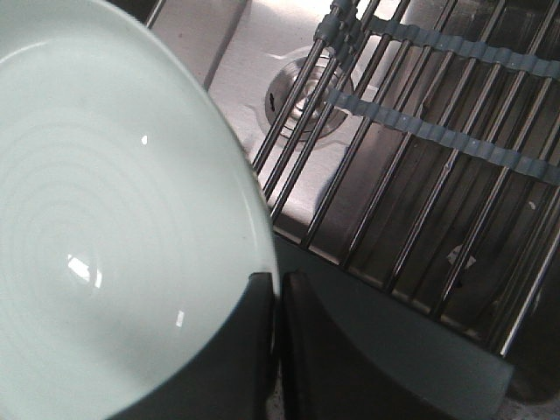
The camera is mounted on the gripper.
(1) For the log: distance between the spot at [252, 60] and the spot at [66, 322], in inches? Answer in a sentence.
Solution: A straight line from the spot at [252, 60] to the spot at [66, 322] would be 18.6 inches long.
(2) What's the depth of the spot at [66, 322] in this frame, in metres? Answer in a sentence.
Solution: In camera coordinates, the spot at [66, 322] has a depth of 0.144 metres.
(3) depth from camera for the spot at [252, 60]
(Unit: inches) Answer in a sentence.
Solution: The spot at [252, 60] has a depth from the camera of 22.1 inches.
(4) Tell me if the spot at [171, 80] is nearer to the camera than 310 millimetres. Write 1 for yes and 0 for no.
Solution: 1
